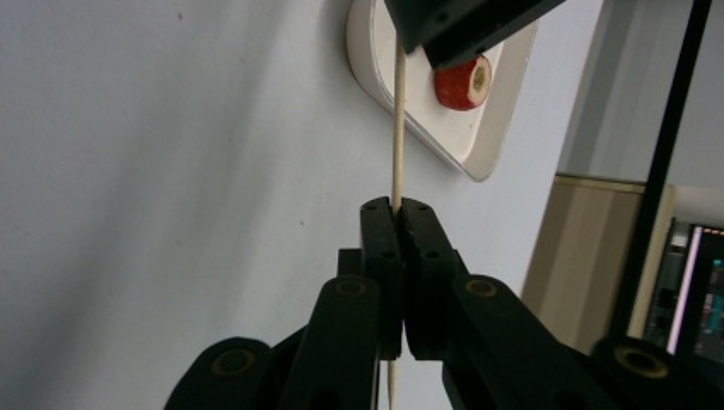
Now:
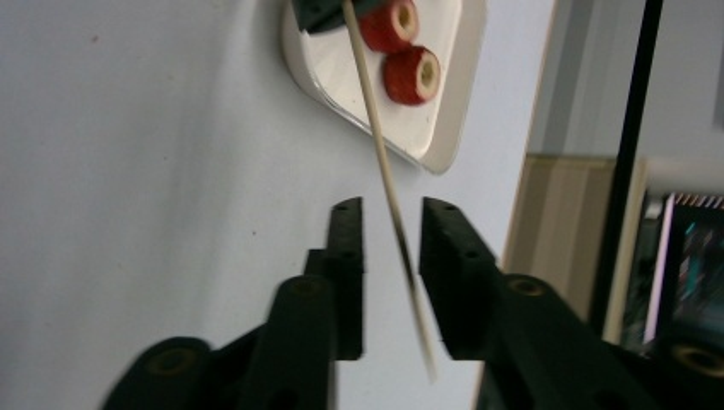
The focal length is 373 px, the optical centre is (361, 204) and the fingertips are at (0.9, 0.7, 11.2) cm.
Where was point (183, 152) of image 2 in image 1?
[246, 137]
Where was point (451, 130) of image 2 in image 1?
[493, 139]
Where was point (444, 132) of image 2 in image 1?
[486, 140]
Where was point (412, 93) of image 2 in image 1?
[463, 96]
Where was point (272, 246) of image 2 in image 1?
[318, 238]
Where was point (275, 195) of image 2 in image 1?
[325, 188]
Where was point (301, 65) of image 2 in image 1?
[366, 58]
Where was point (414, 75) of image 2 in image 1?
[467, 79]
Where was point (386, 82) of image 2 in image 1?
[437, 85]
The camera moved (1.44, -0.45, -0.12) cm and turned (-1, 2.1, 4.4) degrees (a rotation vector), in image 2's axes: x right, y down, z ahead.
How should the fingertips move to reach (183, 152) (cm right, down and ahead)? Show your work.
Same point in image 1: (246, 137)
Lens distortion: small
Without the rotation = (246, 137) rotated by (1, -2.1, -4.4) degrees = (225, 139)
Parallax in x = 225 − 183 = 42 px
Pixels from centre = 225 − 361 = -136 px
Depth = (focal length × move right − pixels from centre × move ahead) / parallax = (373 × 1.44 − (-136) × (-0.12)) / 42 = (537.12 − 16.32) / 42 = 520.8 / 42 = 12.4 cm
Right of the camera = (x − centre x) × depth / focal length = (183 − 361) × 12.4 / 373 = -5.9 cm
Down from the camera = (y − centre y) × depth / focal length = (152 − 204) × 12.4 / 373 = -1.7 cm
Offset = (right, down, depth) − fingertips = (-5.9, -1.7, 12.4) − (0.9, 0.7, 11.2) = (-6.8, -2.4, 1.2) cm
Would the fingertips close on that exact spot? no
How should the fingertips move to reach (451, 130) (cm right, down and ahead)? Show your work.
Same point in image 1: (493, 139)
Lens distortion: small
Without the rotation = (493, 139) rotated by (1, -2.1, -4.4) degrees = (473, 124)
Parallax in x = 473 − 451 = 22 px
Pixels from centre = 473 − 361 = 112 px
Depth = (focal length × move right − pixels from centre × move ahead) / parallax = (373 × 1.44 − 112 × (-0.12)) / 22 = (537.12 − (-13.44)) / 22 = 550.56 / 22 = 25.0 cm
Right of the camera = (x − centre x) × depth / focal length = (451 − 361) × 25.0 / 373 = 6.0 cm
Down from the camera = (y − centre y) × depth / focal length = (130 − 204) × 25.0 / 373 = -5.0 cm
Offset = (right, down, depth) − fingertips = (6.0, -5.0, 25.0) − (0.9, 0.7, 11.2) = (5.1, -5.7, 13.8) cm
Would the fingertips close on that exact spot? no
